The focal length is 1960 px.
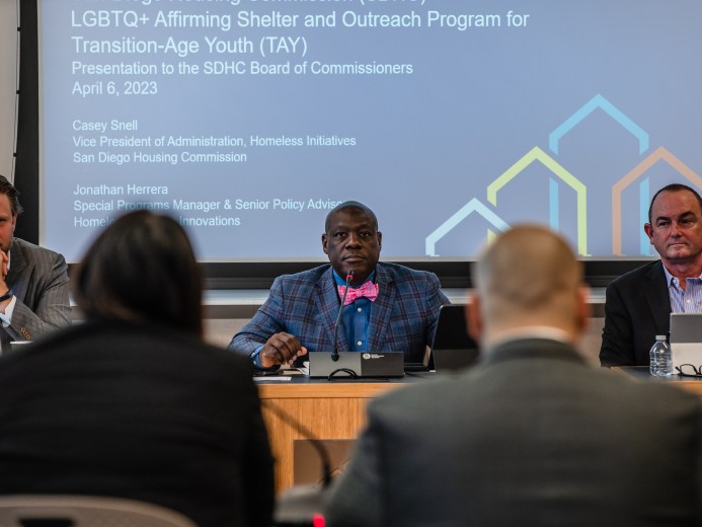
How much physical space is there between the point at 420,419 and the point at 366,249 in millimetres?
5061

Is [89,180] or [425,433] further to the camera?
[89,180]

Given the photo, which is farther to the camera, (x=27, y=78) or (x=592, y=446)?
(x=27, y=78)

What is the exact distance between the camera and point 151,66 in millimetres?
9175

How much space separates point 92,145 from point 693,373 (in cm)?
384

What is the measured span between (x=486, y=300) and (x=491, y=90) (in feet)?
21.5

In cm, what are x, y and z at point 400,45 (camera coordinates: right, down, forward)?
(23, -102, 916)

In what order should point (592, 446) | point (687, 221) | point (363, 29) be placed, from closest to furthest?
point (592, 446), point (687, 221), point (363, 29)

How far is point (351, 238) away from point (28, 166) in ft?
7.37

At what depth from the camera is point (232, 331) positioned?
927 cm

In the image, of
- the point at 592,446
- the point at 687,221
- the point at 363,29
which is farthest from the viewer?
the point at 363,29

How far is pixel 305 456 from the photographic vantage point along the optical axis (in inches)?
218

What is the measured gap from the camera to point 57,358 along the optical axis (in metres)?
2.91

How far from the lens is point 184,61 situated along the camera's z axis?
9.17 m

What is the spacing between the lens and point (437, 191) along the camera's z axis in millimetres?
9217

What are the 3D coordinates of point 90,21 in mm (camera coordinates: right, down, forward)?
(-1213, -1126, 9129)

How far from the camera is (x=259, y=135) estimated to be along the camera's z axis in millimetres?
9189

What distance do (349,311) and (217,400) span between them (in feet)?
15.8

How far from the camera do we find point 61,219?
30.2ft

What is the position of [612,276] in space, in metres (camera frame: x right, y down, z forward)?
(1.24, 0.06, 9.28)

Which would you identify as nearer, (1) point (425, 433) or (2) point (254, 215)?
(1) point (425, 433)

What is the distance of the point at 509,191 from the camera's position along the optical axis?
9.22 metres

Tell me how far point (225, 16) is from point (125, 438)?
6.49 meters
